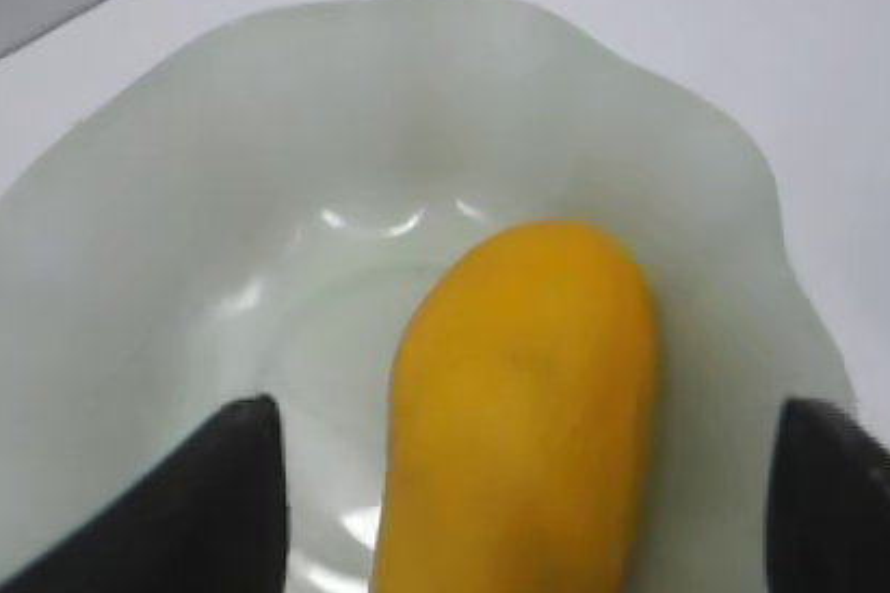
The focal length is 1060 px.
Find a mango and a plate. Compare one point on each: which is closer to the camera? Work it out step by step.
Mango: pixel (518, 444), depth ≈ 23.5 cm
Plate: pixel (131, 206), depth ≈ 28.2 cm
Depths: 23.5 < 28.2
Closer to the camera: mango
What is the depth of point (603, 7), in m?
0.339
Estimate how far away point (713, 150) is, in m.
0.262
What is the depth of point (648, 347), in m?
0.256
